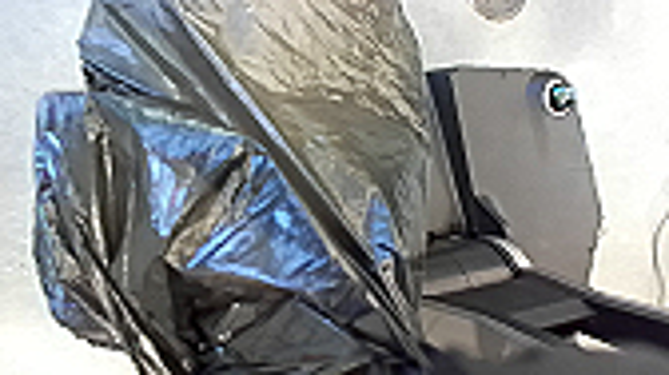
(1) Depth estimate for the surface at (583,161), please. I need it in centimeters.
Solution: 56.8 centimeters
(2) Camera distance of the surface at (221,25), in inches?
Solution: 6.2 inches
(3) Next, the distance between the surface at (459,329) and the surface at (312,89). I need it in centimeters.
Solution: 22.9 centimeters
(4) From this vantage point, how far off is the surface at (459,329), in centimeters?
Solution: 29.3 centimeters
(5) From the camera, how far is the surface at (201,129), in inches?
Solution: 5.6 inches
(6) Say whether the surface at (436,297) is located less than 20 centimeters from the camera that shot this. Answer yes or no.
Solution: No
